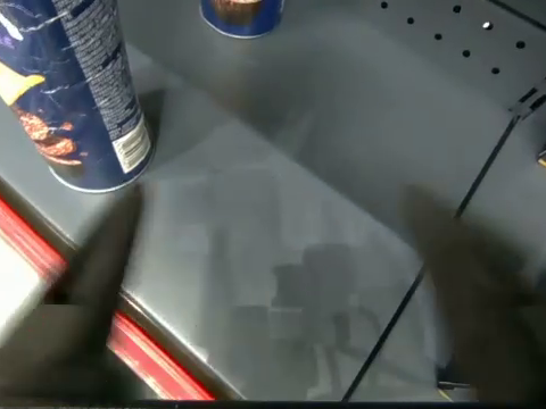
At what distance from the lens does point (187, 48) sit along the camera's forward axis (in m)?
0.294

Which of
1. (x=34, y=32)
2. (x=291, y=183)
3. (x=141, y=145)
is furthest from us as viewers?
(x=291, y=183)

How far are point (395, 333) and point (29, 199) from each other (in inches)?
9.47

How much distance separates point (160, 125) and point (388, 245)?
0.583ft

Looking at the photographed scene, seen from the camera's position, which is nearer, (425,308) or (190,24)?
(425,308)

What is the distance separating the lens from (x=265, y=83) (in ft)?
0.959

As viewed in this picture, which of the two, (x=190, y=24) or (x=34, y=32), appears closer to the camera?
(x=34, y=32)

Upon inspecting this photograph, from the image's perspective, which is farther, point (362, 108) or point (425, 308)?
point (362, 108)

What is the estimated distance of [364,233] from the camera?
9.94 inches

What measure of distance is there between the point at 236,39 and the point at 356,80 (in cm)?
10.5

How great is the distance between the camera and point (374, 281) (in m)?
0.240

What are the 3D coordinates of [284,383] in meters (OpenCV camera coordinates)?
(0.006, 0.099, 0.206)

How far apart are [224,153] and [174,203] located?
0.168 ft

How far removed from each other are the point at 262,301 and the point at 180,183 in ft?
0.307

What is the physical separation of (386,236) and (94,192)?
19.3 centimetres

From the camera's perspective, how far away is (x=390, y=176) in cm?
27.5

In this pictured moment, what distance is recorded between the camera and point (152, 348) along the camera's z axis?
0.660 ft

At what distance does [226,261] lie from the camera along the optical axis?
22.8 centimetres

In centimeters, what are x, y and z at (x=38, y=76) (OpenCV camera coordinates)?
(-9.4, -5.2, 14.3)

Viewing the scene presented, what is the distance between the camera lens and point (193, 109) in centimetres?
27.1

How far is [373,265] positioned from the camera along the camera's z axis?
9.62 inches

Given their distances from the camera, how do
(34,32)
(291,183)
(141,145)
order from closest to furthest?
1. (34,32)
2. (141,145)
3. (291,183)

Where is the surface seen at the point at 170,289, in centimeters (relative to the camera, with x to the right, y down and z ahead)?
(-6.1, 5.0, 21.5)
